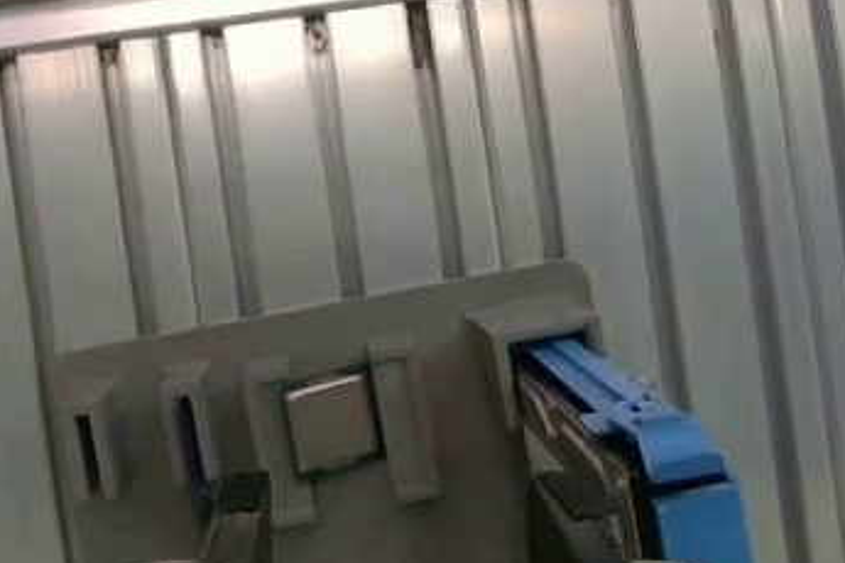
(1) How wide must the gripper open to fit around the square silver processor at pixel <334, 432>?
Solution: Maybe 3.1 cm.
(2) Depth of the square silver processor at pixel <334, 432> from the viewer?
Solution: The square silver processor at pixel <334, 432> sits about 35.7 cm away.
